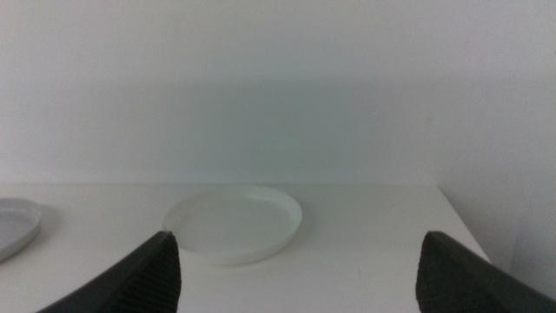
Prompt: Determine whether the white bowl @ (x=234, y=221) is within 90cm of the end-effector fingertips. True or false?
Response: True

